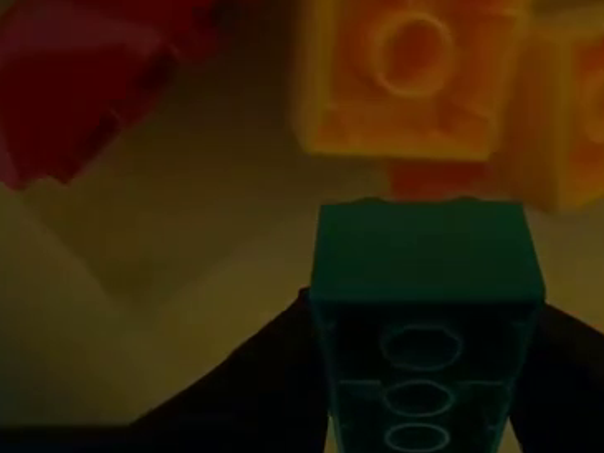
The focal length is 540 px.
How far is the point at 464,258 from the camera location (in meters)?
0.074

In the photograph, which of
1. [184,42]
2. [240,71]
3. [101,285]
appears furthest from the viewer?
[101,285]

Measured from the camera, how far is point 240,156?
0.417 ft

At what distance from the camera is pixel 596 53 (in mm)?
83

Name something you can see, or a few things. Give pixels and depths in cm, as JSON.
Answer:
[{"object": "green block", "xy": [422, 334], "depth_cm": 7.6}]

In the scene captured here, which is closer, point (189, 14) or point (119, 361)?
point (189, 14)

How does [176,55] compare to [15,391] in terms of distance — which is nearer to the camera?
[176,55]

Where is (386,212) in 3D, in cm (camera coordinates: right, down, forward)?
(1.3, -0.2, 8.2)

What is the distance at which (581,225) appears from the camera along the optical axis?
0.486ft

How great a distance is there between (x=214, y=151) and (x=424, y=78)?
6.1 cm

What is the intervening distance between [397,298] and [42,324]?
0.106m

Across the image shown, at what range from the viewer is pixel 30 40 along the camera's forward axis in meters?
0.092

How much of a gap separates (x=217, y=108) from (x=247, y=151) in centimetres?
1.2

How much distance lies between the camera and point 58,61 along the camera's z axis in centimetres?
9.3

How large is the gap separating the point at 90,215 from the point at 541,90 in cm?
10.2

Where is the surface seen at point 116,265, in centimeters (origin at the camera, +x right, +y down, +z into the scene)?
(-4.5, 0.9, 13.8)

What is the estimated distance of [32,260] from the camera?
134mm

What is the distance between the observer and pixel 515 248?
7.5 cm
